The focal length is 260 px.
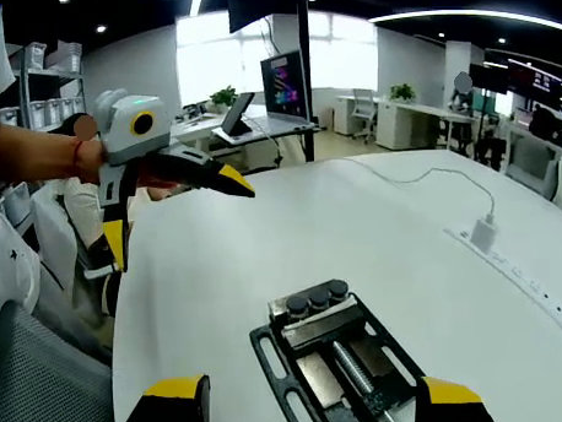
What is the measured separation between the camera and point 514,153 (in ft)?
4.202

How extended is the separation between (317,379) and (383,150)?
145.91 inches

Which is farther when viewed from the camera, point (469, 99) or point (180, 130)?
point (469, 99)

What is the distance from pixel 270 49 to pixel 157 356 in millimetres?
4587

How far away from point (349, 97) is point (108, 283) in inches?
163.78

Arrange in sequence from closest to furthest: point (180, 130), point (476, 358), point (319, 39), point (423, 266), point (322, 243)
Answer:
point (476, 358) < point (423, 266) < point (322, 243) < point (180, 130) < point (319, 39)

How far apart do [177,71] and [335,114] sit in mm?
2742

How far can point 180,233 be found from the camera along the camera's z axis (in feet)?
1.560

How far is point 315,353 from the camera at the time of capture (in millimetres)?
208

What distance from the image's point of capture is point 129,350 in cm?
24.7

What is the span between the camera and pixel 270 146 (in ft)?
8.918

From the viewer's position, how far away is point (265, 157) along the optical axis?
108.25 inches

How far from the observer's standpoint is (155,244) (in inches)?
17.80

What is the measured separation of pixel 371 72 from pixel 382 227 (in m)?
4.937

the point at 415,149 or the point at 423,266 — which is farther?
the point at 415,149

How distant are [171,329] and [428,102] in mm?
6261

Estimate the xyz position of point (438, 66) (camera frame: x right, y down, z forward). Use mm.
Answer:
(3408, -3516, 4506)

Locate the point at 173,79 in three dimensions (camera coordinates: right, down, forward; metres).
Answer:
(-1.708, -2.143, 3.506)

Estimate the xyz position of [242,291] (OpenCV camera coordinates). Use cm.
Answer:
(-5.2, 10.4, 32.7)

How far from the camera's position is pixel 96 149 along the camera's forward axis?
0.832ft

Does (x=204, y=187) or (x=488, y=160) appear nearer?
(x=204, y=187)

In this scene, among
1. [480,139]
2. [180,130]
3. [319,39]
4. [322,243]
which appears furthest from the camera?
[319,39]

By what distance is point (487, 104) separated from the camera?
2642mm
